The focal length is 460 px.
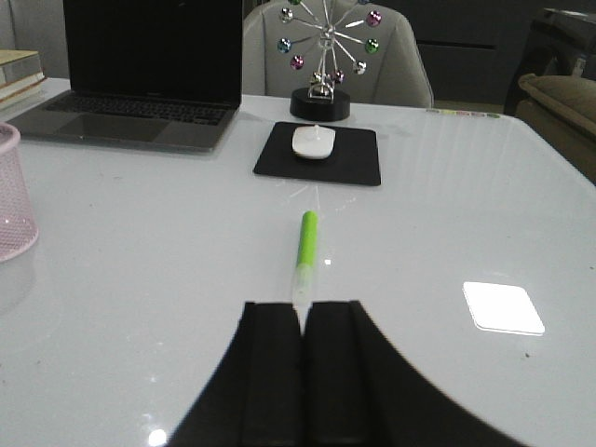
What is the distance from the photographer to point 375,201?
0.538m

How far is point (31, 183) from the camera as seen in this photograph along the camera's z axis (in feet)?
1.724

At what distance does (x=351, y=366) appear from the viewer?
9.1 cm

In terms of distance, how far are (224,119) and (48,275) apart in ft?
1.316

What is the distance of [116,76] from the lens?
2.614ft

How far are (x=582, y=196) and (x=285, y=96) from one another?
2.069 ft

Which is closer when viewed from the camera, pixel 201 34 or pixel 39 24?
pixel 201 34

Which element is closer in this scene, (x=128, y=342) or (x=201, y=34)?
(x=128, y=342)

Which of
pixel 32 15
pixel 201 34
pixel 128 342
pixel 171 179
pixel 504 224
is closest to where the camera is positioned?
pixel 128 342

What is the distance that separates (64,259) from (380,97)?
0.755 meters

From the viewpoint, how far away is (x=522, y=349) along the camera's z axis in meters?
0.348

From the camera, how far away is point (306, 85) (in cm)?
101.4

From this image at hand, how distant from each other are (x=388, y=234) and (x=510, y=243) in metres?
0.125

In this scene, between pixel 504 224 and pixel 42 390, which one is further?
pixel 504 224

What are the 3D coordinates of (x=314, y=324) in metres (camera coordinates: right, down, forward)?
(0.004, 0.026, 0.105)

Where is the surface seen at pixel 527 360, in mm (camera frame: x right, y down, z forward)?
(170, 108, 339)

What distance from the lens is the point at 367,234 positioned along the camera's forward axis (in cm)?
47.6

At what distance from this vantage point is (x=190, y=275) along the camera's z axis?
0.400 meters

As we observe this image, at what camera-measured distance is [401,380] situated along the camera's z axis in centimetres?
8.1

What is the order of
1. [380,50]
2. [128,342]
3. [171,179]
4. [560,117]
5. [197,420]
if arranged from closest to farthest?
[197,420]
[128,342]
[171,179]
[380,50]
[560,117]

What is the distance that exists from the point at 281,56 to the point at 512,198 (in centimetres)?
61.4

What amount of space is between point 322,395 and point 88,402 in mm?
258

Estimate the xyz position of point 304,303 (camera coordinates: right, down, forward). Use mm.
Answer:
(8, 74, 378)
